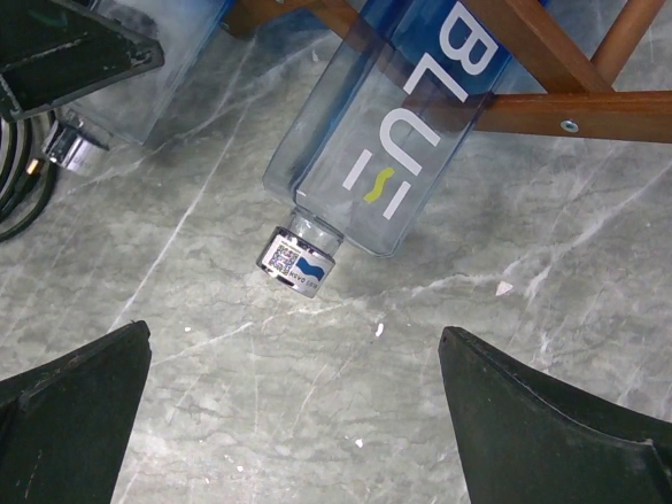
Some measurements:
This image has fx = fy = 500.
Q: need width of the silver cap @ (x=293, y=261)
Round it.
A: approximately 2 cm
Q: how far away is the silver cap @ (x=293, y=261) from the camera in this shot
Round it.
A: approximately 23 cm
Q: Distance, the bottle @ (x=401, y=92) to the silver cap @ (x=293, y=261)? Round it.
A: approximately 9 cm
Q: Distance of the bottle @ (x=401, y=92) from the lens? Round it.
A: approximately 21 cm
